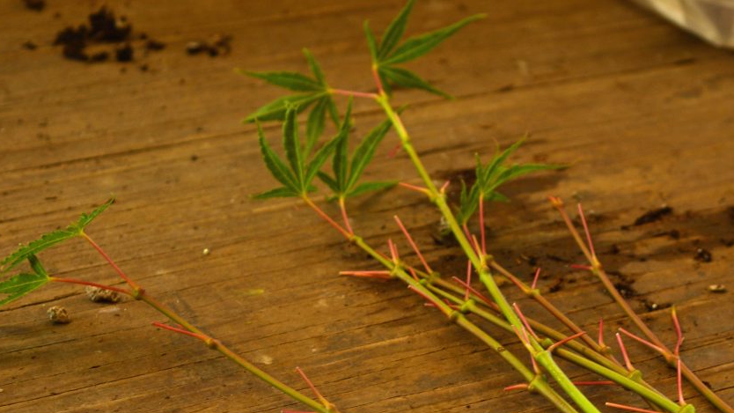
what's the real distance the green stem at (280, 385) to the single leaf on stem at (53, 238)
6.1 cm
What is the distance between the camera and the green stem at (280, 385)?
34.7 cm
Could you estimate how far the single leaf on stem at (53, 238) is from the camera?
35.1 cm
